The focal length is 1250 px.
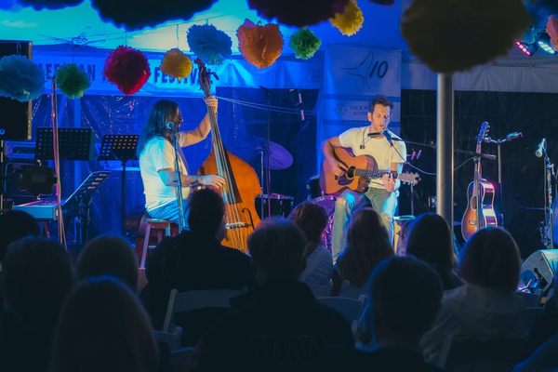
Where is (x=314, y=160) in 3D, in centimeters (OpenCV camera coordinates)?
(50, -36, 1755)

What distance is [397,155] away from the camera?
14387 millimetres

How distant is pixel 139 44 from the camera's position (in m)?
16.1

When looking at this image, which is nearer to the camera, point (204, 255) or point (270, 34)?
point (204, 255)

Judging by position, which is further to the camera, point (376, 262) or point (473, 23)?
point (376, 262)

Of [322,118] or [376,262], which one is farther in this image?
[322,118]

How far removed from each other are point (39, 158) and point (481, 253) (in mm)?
8892

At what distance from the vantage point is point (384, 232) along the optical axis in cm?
711

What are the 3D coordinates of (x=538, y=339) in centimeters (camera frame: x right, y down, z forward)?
(103, 61, 494)

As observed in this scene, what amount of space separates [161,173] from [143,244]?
132 cm

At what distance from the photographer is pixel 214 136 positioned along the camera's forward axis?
36.9 ft

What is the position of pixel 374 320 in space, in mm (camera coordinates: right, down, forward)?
(271, 383, 3553)

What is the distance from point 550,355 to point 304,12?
5.23ft

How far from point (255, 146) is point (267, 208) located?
5.08ft

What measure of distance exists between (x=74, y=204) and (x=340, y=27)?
728cm

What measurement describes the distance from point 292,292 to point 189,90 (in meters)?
12.6

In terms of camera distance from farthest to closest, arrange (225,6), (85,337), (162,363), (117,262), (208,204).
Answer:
(225,6), (208,204), (117,262), (162,363), (85,337)

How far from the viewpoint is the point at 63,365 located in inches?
103

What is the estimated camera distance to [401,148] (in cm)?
1448

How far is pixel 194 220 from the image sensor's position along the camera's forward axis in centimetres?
650

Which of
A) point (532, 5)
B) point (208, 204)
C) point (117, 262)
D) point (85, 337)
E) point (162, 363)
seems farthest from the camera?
point (208, 204)

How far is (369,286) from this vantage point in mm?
3634

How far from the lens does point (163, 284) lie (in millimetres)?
6421
